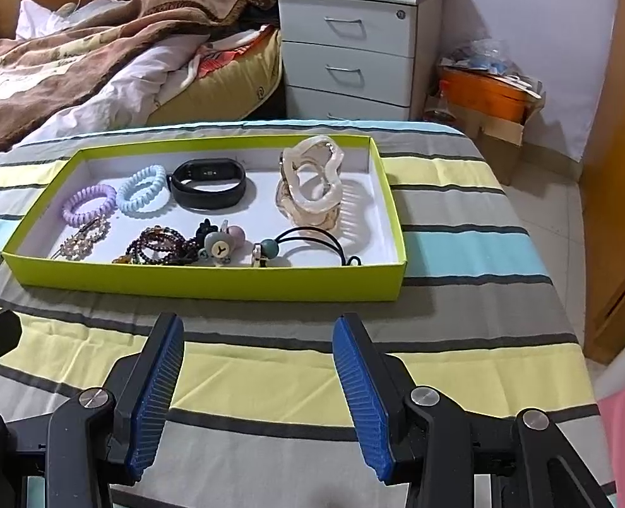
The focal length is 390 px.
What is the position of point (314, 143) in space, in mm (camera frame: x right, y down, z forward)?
(2, -88, 303)

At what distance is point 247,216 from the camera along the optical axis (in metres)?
0.293

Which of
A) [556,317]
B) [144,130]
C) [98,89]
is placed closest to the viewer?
[556,317]

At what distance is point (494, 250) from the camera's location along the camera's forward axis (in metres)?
0.270

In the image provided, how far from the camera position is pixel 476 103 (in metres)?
1.063

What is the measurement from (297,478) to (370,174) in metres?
0.246

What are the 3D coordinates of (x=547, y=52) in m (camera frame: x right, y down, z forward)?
(0.838, -0.657, 1.025)

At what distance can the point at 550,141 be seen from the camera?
1223mm

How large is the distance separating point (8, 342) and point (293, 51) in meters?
1.074

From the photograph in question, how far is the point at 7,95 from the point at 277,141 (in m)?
0.915

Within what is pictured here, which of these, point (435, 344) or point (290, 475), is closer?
point (290, 475)

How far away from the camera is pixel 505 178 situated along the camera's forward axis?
3.839 ft

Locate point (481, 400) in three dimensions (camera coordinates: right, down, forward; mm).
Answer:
(95, 81, 190)

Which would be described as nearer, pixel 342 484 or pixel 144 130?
pixel 342 484

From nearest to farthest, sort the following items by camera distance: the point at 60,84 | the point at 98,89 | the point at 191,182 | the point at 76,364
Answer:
the point at 76,364, the point at 191,182, the point at 98,89, the point at 60,84

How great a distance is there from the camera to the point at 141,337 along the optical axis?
0.710 feet

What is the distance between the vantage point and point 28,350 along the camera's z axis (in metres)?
0.199

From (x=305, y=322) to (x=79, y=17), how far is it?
6.128 ft

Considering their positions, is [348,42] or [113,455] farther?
[348,42]

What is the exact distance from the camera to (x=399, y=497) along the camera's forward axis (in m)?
0.155

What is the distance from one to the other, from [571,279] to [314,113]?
0.896 metres

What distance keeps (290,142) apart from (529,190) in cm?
115.7

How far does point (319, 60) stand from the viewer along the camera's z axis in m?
0.989
